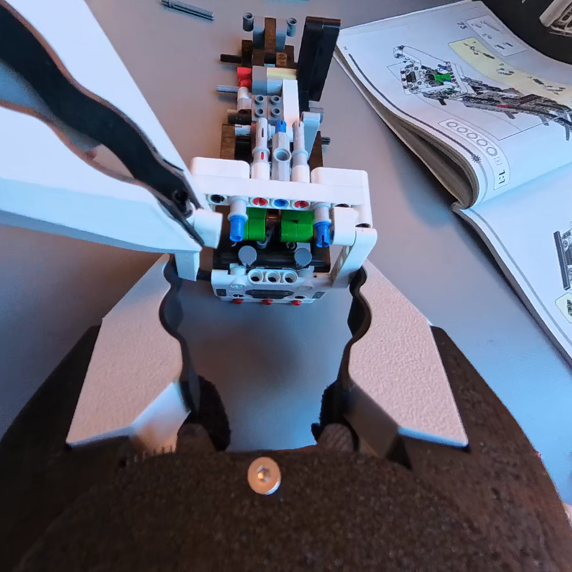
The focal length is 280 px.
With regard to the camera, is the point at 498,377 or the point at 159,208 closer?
the point at 159,208

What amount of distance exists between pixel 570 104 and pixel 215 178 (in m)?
0.264

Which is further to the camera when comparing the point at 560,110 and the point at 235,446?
the point at 560,110

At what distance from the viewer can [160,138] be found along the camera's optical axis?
0.260ft

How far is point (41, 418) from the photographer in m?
0.059

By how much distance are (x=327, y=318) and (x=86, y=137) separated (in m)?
0.132

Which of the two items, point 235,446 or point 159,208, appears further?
point 235,446

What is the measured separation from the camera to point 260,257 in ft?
0.400

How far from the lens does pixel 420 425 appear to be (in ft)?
0.208

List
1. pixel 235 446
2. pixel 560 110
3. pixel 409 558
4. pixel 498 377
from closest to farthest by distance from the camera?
pixel 409 558, pixel 235 446, pixel 498 377, pixel 560 110

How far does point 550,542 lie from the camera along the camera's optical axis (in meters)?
0.048

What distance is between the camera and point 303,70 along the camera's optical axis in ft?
0.477

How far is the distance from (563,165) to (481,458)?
0.247 m

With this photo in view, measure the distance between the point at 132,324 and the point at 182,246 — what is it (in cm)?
2.9

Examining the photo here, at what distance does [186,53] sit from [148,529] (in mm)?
278

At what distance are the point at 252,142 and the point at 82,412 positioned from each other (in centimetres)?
13.2

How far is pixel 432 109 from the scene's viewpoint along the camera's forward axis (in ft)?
0.689

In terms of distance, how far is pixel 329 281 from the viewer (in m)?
0.133

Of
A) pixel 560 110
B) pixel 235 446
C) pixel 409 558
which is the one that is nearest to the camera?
pixel 409 558

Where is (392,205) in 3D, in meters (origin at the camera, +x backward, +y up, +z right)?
(-0.192, 0.054, 0.070)

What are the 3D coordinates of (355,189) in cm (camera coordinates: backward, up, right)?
(-11.0, 3.8, 2.6)

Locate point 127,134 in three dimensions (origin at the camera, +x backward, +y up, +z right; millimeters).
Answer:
(-74, 42, -44)

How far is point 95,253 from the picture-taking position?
0.150m
